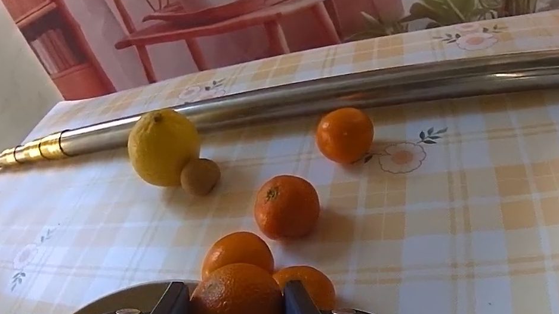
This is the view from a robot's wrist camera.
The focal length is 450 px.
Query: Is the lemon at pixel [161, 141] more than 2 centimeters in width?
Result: Yep.
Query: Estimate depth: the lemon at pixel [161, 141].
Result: 31.7 centimeters.
